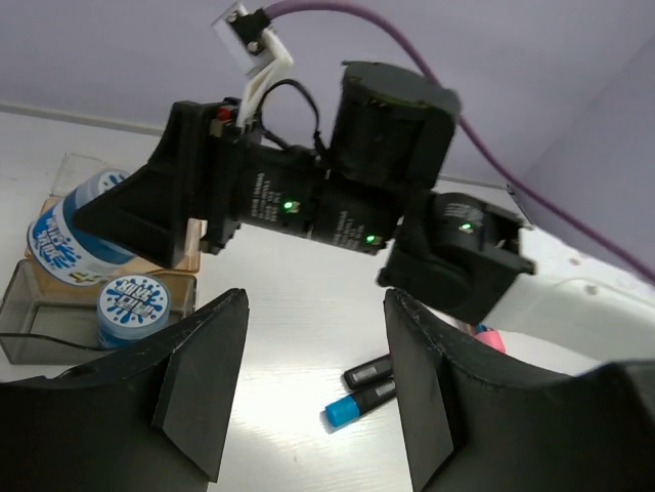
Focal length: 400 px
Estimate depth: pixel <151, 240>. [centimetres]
24.8 centimetres.

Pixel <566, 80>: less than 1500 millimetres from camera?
Yes.

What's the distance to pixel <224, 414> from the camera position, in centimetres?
11.8 centimetres.

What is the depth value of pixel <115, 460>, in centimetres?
6.4 centimetres.

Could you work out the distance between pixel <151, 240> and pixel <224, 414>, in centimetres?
16.2 centimetres.

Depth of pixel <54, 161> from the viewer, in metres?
0.533 metres.

